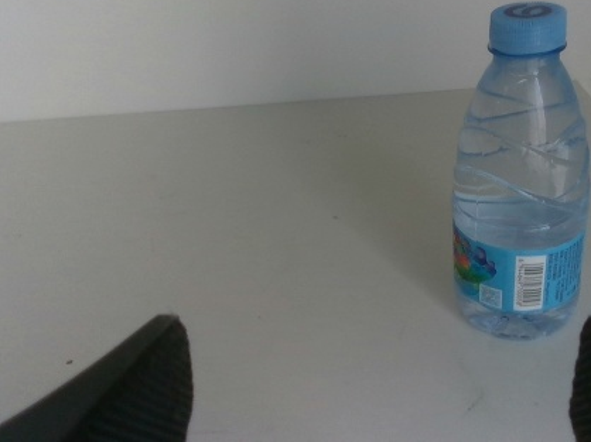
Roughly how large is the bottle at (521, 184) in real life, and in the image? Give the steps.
Physical size ~ 16.9 cm
Endpoints: (521, 3), (521, 338)
Size in pixels = 338 - 3 = 335 px
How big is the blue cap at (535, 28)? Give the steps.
Physical size ~ 3.0 cm
Endpoints: (491, 28), (564, 28)
Size in pixels = 564 - 491 = 73 px
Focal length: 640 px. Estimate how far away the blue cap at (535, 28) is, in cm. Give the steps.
Distance = focal length * physical size / size in pixels = 640 * 3.0 / 73 = 26.3 cm
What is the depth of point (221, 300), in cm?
38.7
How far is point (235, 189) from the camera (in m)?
0.50
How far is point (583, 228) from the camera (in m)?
0.31
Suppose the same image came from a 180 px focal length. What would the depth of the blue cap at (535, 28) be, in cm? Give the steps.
Distance = focal length * physical size / size in pixels = 180 * 3.0 / 73 = 7.4 cm
